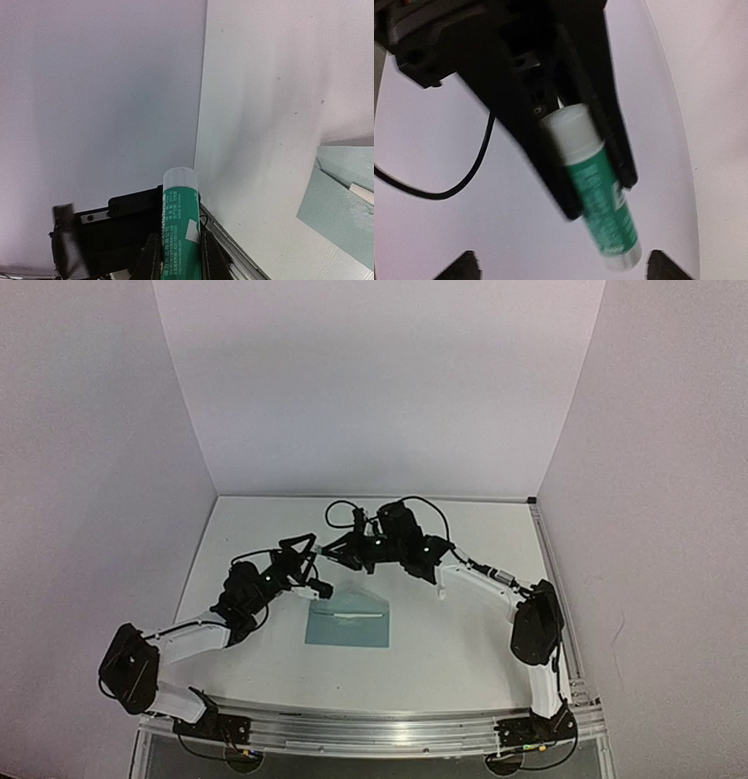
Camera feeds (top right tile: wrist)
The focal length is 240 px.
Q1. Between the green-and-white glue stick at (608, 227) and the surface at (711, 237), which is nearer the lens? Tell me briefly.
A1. The green-and-white glue stick at (608, 227) is nearer.

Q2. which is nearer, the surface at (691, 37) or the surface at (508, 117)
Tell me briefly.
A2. That's the surface at (508, 117).

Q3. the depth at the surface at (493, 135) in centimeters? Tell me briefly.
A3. 58 centimetres or so.

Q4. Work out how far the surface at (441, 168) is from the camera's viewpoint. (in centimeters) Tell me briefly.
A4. About 57 centimetres.

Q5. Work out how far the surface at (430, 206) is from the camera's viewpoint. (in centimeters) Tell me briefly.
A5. It's 55 centimetres away.

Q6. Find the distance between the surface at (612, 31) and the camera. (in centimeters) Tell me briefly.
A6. Somewhere near 62 centimetres.

